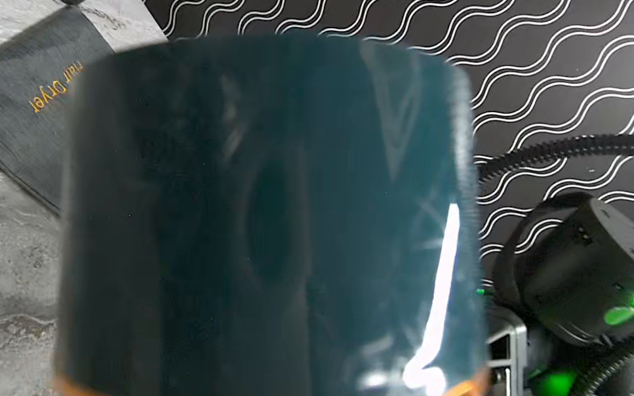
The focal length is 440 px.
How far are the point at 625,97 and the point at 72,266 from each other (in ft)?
2.199

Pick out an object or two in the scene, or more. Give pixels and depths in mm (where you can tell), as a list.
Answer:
- dark grey bag (23, 115): 341 mm
- dark teal hair dryer (268, 229)

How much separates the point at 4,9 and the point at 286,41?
1.469 feet

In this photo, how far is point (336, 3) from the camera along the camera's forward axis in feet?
1.944

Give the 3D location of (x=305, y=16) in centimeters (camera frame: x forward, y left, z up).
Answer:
(60.5, 1.9, 24.1)

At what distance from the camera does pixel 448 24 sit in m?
0.578

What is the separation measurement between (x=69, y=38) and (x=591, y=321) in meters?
0.479

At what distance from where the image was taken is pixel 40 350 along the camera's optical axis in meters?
0.285

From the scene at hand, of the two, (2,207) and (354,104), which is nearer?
(354,104)

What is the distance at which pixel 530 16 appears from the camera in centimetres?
55.8

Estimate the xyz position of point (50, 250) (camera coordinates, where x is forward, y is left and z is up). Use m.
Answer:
(0.318, 0.203, -0.036)

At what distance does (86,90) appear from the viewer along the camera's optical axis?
5.9 cm

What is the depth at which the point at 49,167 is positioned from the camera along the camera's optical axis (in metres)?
0.345

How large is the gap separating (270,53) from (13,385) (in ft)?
1.000

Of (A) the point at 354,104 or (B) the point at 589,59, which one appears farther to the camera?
(B) the point at 589,59

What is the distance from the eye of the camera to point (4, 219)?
0.297 m

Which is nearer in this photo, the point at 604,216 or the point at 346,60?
the point at 346,60

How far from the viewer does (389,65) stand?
0.193ft
